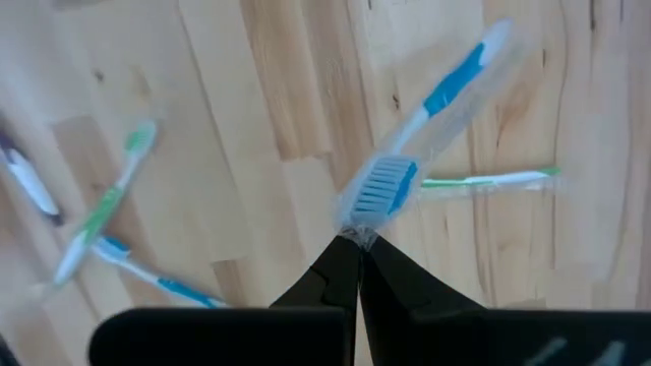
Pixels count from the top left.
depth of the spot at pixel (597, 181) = 28.3 cm
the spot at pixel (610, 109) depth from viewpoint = 26.5 cm
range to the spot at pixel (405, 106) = 26.4 cm
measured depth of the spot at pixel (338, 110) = 26.5 cm
